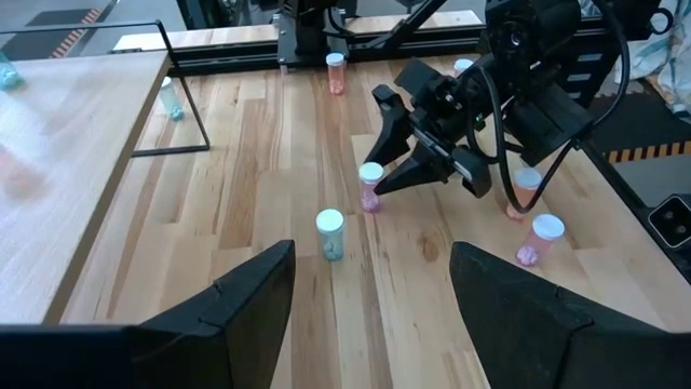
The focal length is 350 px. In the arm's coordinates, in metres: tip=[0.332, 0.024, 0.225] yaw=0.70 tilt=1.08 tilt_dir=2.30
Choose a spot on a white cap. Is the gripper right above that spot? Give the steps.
White cap: pixel (547, 226)
Where the gripper would land: below the picture
Offset right in the picture ~ 0.168 m
Offset up in the picture ~ 0.140 m
Picture right, in the arm's axes = (cos(yaw), sin(yaw)) = (cos(0.70), sin(0.70)) = (0.765, 0.644)
Picture up, in the arm's axes = (-sin(yaw), cos(yaw)) = (-0.644, 0.765)
Move = offset right * picture right + offset up * picture up = 0.168 * (0.765, 0.644) + 0.140 * (-0.644, 0.765) = (0.038, 0.215) m
New position = tip + move = (0.332, 0.024) + (0.038, 0.215) = (0.370, 0.239) m
Length of the move = sqrt(0.038**2 + 0.215**2) = 0.218 m
Lined up (within 0.02 m)? 0.218 >= 0.02, so no
